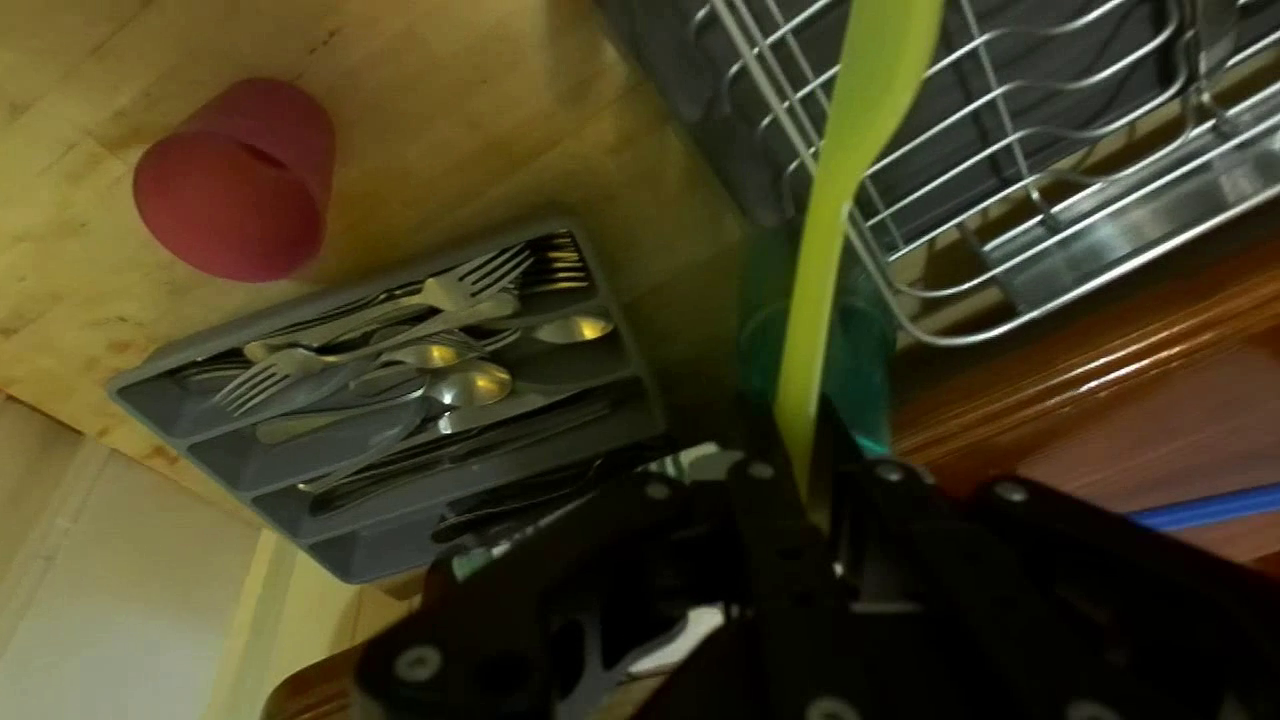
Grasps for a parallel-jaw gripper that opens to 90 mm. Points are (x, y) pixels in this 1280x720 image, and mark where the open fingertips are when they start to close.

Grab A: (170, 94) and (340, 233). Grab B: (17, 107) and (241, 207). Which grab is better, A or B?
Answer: A

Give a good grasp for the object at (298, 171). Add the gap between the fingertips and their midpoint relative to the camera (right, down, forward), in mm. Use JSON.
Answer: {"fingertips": [[142, 128], [339, 233]], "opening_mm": 90, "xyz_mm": [-188, -84, 346]}

